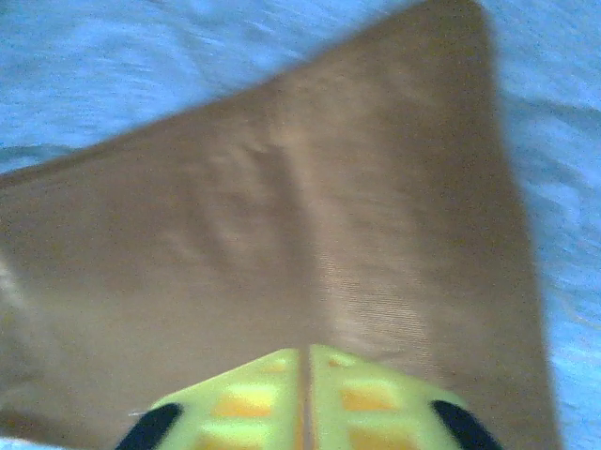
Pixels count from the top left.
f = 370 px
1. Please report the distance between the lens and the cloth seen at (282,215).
18 cm
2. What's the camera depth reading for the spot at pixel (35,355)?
34 cm
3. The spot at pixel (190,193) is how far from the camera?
20 cm
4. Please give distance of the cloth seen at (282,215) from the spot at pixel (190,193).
6 cm
